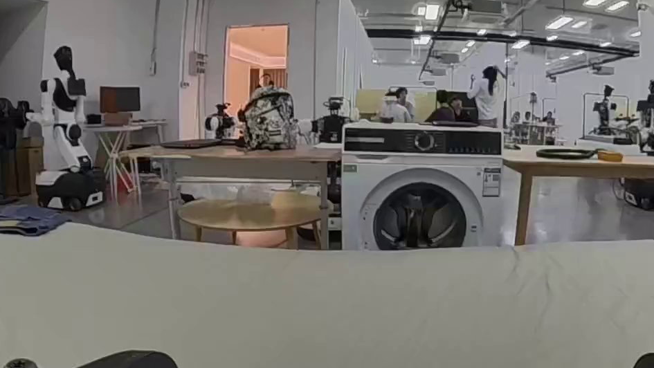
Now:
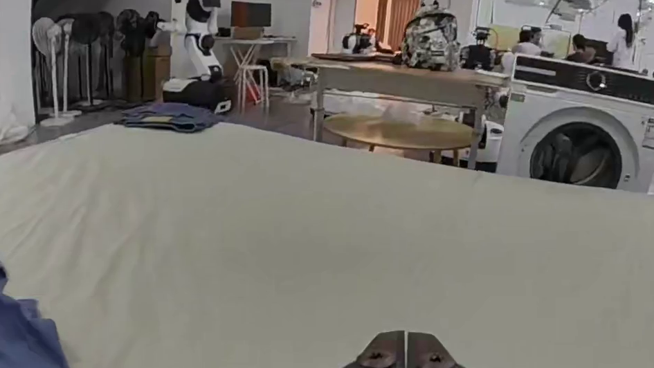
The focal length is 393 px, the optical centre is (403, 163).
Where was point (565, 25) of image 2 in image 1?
[437, 80]
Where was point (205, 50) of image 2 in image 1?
[74, 140]
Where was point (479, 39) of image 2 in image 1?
[333, 109]
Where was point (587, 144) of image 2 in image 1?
[436, 200]
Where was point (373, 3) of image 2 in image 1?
[244, 77]
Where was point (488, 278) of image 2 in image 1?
[264, 361]
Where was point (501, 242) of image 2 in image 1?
[290, 323]
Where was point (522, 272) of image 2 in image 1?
[299, 352]
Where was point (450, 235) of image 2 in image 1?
[241, 321]
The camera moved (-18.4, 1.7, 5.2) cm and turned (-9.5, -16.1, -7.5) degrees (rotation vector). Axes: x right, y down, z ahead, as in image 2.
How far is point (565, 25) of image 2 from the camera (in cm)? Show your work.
In image 1: (437, 80)
Lens distortion: too large to triangulate
Depth ≈ 725.4 cm
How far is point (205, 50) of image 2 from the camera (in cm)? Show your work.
In image 1: (74, 140)
Lens distortion: too large to triangulate
Depth ≈ 348.0 cm
